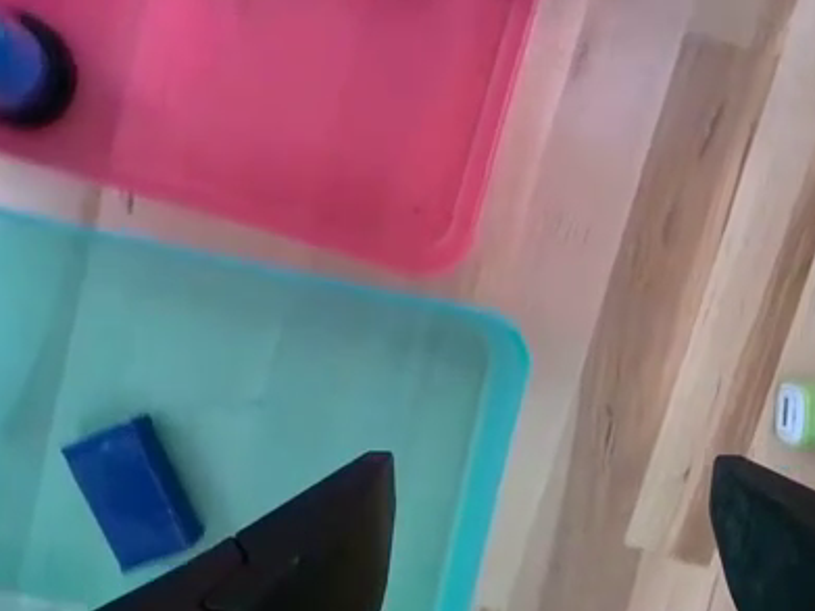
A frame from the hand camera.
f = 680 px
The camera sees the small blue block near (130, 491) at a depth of 0.289 m.
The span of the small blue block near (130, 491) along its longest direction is 0.061 m.
